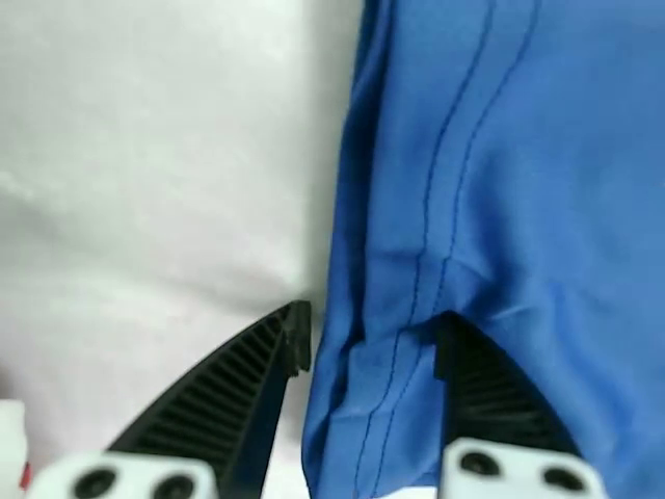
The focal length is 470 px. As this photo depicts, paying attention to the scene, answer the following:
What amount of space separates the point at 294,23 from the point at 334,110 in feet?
0.06

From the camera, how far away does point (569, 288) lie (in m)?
0.12

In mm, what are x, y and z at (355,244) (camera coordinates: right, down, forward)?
(6, -1, 118)

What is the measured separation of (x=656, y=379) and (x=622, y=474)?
3.9cm

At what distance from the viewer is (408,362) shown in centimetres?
13.1

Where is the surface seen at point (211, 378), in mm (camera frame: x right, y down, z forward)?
(-25, 27, 97)

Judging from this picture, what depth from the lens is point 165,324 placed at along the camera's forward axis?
140 millimetres

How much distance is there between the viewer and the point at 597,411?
0.454ft

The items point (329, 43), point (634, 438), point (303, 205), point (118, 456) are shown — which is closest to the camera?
point (118, 456)

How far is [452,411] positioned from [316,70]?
7.5 centimetres

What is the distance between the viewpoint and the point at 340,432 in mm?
141

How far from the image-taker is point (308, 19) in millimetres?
95

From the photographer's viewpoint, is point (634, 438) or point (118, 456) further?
point (634, 438)

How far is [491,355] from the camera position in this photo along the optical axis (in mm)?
103

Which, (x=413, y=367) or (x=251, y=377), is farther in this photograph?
(x=413, y=367)

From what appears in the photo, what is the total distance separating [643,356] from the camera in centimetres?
13.0

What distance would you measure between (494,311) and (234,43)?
0.09 metres
